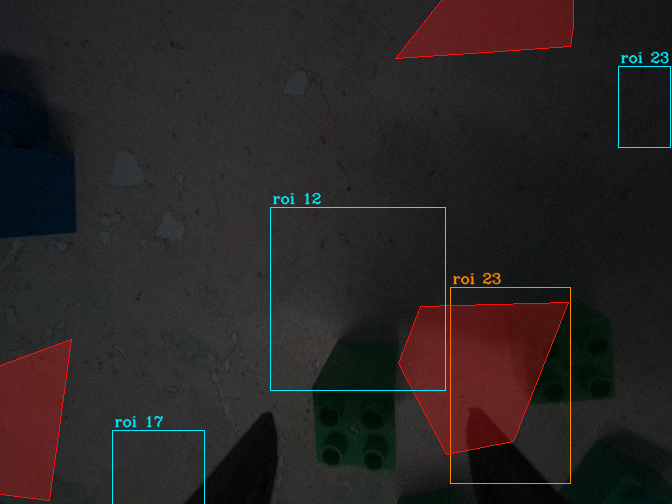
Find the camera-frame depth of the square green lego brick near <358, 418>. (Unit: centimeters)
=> approx. 10.6 cm
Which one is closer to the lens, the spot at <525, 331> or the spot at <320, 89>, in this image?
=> the spot at <525, 331>
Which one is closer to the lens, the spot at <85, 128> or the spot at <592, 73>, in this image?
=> the spot at <592, 73>
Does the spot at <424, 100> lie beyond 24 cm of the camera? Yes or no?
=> no
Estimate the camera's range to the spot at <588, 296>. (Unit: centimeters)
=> approx. 11.1 cm
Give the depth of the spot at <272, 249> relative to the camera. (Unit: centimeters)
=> approx. 14.7 cm
